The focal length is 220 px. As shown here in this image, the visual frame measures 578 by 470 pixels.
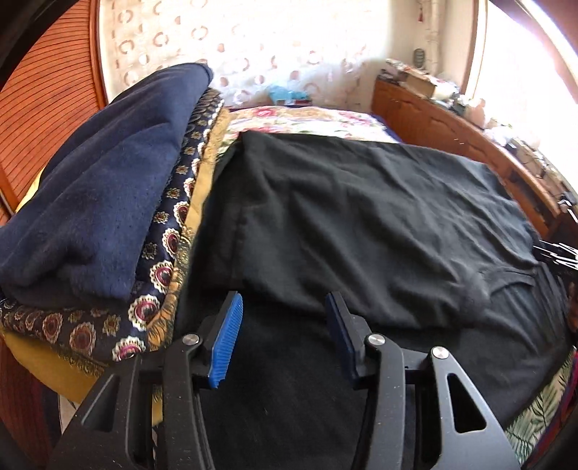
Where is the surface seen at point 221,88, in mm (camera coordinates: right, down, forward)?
(-490, -1226, 1407)

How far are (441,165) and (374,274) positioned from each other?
10.01 inches

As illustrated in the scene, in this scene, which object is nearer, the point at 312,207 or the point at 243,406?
the point at 243,406

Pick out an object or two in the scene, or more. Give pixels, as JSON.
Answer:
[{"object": "bright window", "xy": [524, 62]}]

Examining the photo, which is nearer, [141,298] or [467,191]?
[141,298]

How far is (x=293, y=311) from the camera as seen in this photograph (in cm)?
12.2

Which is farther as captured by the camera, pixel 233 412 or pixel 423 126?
pixel 423 126

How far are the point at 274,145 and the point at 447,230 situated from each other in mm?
201

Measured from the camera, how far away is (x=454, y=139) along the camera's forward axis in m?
1.003

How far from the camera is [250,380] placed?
0.317 feet

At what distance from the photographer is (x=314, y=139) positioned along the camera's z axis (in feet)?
0.827

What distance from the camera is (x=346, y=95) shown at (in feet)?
5.270

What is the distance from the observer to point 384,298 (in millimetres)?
131

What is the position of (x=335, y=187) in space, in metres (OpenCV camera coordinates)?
(0.045, -0.050, 0.189)

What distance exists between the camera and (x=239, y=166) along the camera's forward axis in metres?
0.202

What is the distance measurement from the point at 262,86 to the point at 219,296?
1.875m

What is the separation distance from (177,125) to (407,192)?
0.218 m

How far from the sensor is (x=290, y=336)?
0.373 ft
